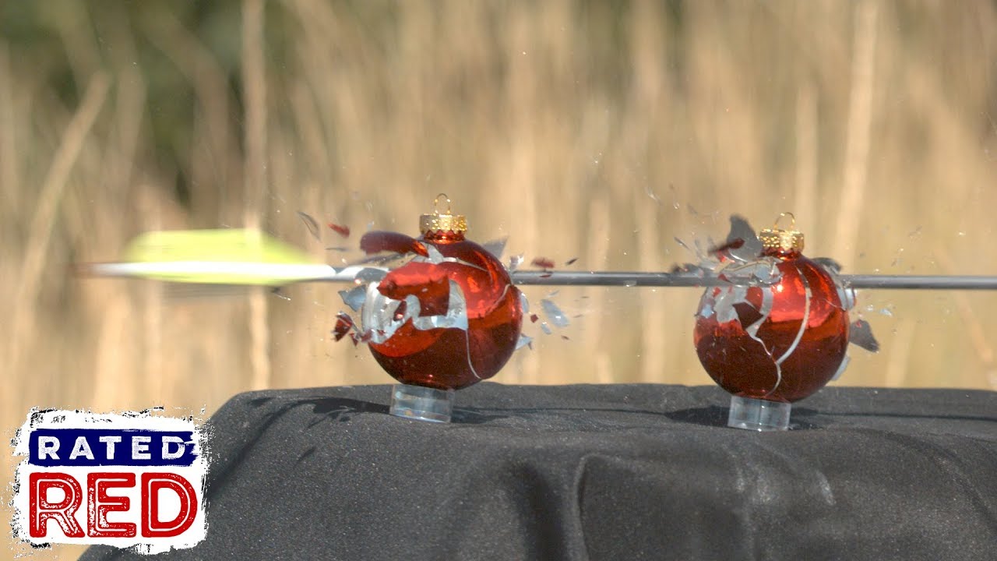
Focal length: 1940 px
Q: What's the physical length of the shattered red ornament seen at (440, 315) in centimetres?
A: 9.1 cm.
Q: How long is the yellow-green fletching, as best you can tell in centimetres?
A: 9.0 cm.
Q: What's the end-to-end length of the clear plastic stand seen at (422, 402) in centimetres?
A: 2.5 cm.
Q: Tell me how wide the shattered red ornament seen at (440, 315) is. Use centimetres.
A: 6.5 cm.
